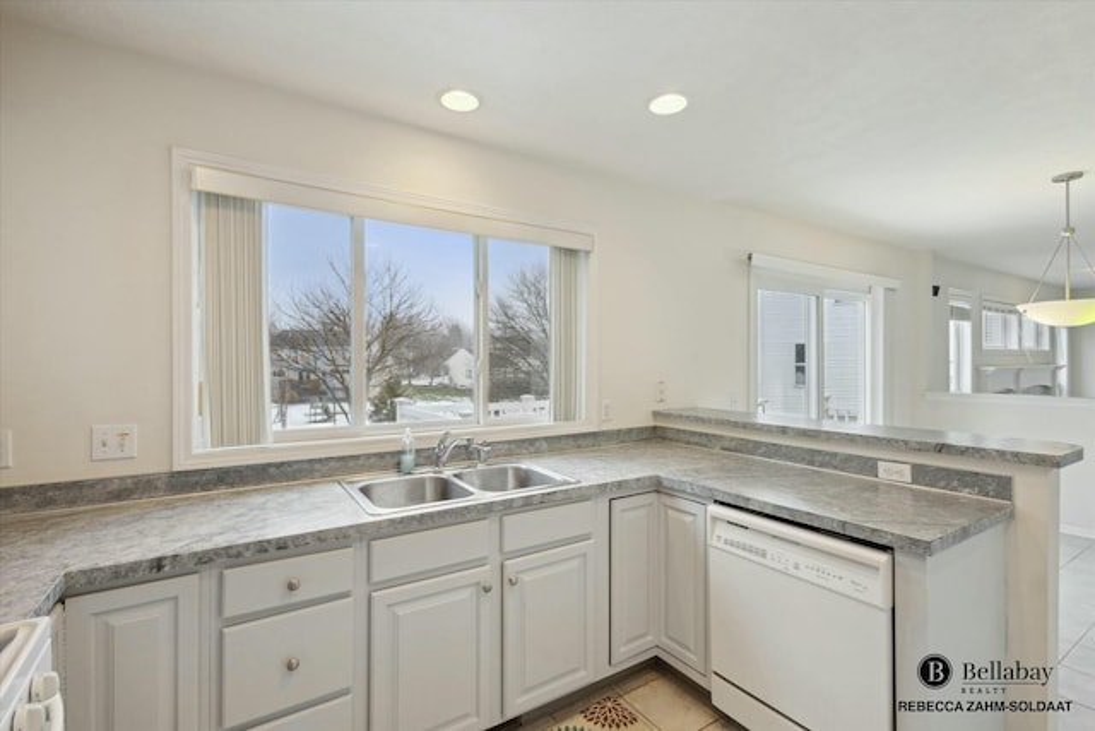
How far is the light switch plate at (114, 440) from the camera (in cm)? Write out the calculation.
Edges: (91, 442), (137, 442)
True size ≈ 15.8 cm
Apparent size = 137 − 91 = 46 px
Focal length ≈ 500 px
Depth = focal length × true size / apparent size = 500 × 15.8 / 46 = 171.7 cm
